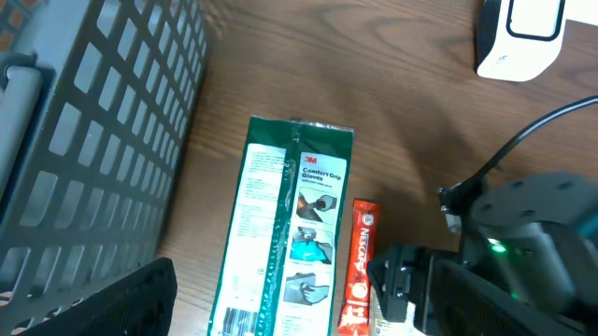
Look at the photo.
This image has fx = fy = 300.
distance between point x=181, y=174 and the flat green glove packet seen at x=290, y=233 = 15.7 cm
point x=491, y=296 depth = 6.8 cm
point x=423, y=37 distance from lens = 45.7 cm
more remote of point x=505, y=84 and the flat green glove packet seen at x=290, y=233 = point x=505, y=84
